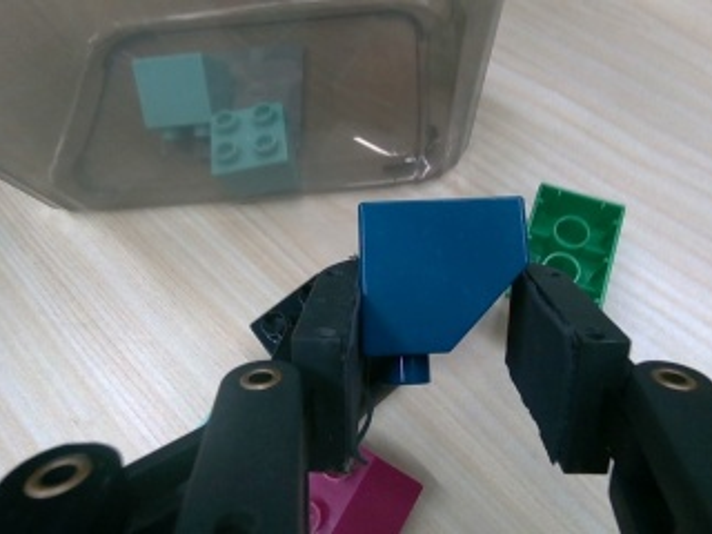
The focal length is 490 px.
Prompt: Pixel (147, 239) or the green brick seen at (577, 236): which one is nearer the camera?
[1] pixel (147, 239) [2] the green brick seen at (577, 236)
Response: 2

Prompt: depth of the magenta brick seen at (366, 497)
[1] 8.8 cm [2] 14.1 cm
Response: 2

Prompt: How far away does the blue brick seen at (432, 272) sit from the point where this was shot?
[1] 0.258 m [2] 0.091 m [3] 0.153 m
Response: 2

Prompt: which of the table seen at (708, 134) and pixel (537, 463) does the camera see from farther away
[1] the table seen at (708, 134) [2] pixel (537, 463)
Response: 1

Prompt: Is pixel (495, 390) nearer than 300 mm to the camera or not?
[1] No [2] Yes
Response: 2

